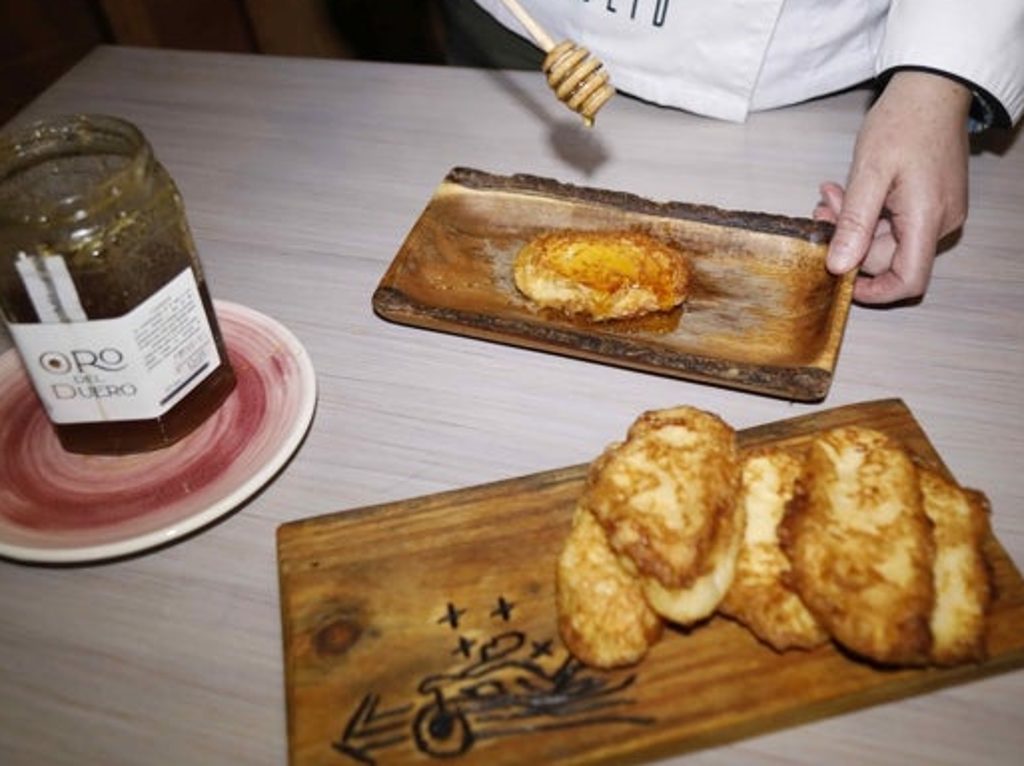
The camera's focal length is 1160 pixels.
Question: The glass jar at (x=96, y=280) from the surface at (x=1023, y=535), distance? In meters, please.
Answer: 0.418 m

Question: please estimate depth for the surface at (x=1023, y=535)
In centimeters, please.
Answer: 51.1 cm

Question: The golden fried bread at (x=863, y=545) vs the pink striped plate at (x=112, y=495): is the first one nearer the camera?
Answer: yep

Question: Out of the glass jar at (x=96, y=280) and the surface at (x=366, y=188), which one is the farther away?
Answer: the surface at (x=366, y=188)

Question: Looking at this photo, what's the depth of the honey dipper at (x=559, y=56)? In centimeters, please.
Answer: 63.4 cm

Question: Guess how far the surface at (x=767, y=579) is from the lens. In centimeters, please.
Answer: 47.1 cm

